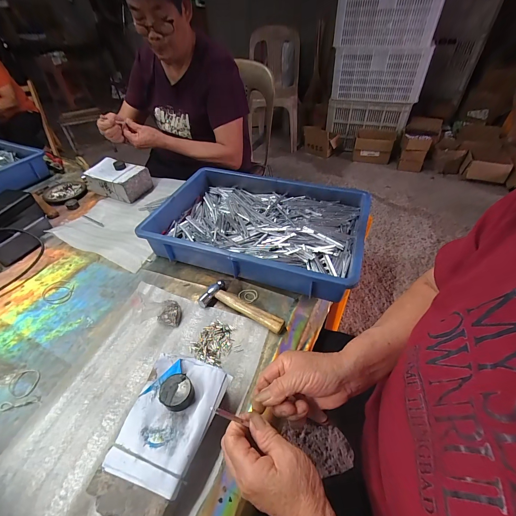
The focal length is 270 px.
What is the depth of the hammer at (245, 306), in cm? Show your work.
Edge pixels: (200, 296), (285, 327)
Real size across the line of sight: about 16.5 cm
Size in the image = sqrt((285 - 200)^2 + (327 - 296)^2) = 90 px
Depth = focal length * real size / size in the image = 270 * 16.5 / 90 = 49.5 cm
